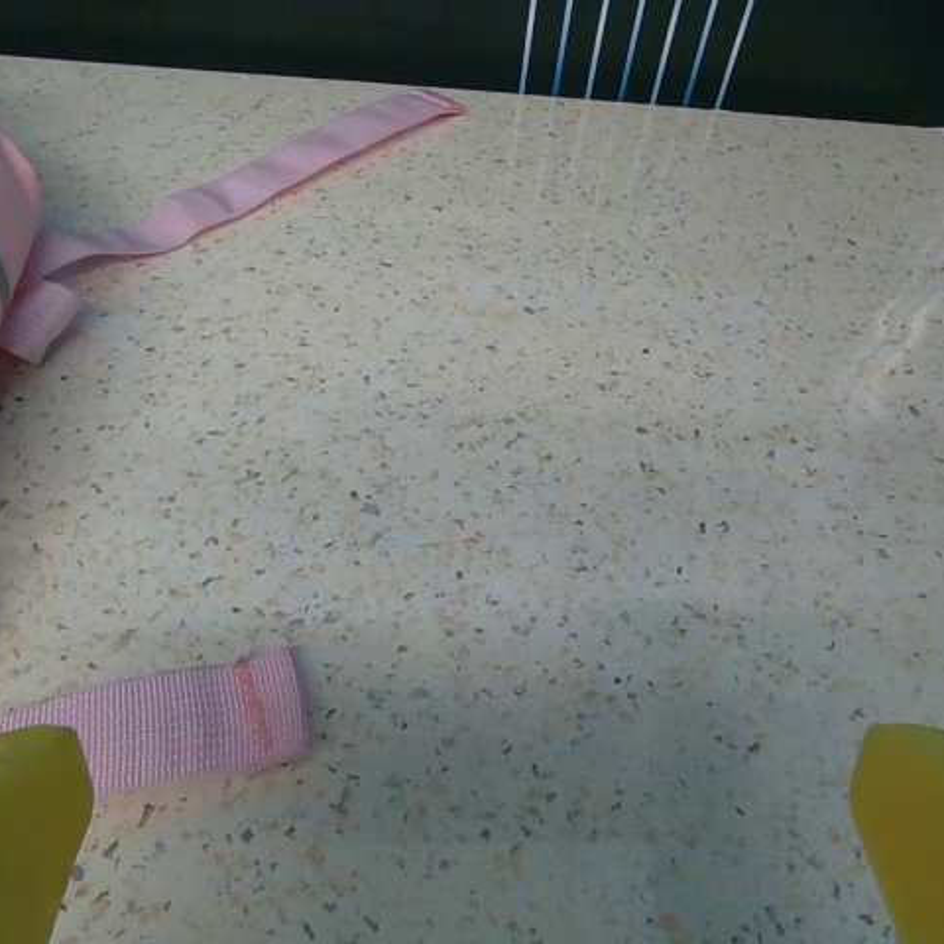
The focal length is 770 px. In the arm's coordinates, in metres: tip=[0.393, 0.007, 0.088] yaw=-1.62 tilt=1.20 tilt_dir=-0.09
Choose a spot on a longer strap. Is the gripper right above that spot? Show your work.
Longer strap: pixel (248, 181)
Spot straight below the gripper: (432, 922)
Error right in the image ~ -0.082 m
Error up in the image ~ 0.270 m
Image right, in the arm's axes = (cos(yaw), sin(yaw)) = (cos(-1.62), sin(-1.62)) = (-0.049, -0.999)
Image up, in the arm's axes = (-sin(yaw), cos(yaw)) = (0.999, -0.049)
Move = error right * image right + error up * image up = -0.082 * (-0.049, -0.999) + 0.270 * (0.999, -0.049) = (0.274, 0.069) m
New position = tip + move = (0.393, 0.007) + (0.274, 0.069) = (0.667, 0.076) m
Distance to move = sqrt(0.274**2 + 0.069**2) = 0.283 m
Lined up (within 0.02 m)? 0.283 >= 0.02, so no
